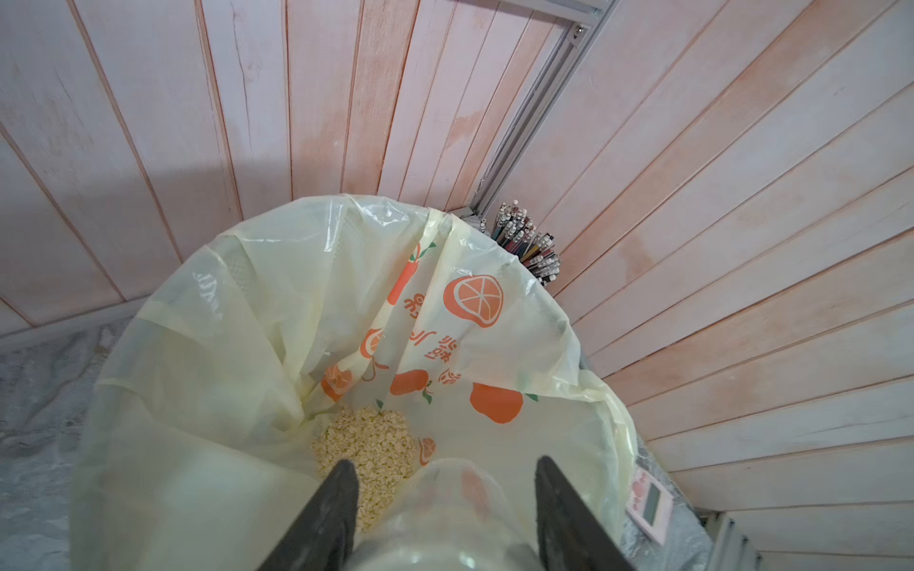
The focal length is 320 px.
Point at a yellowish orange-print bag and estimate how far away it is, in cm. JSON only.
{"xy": [247, 306], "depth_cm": 18.3}
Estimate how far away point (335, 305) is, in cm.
25.9
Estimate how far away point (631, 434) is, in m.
0.203
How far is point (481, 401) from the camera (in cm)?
29.2
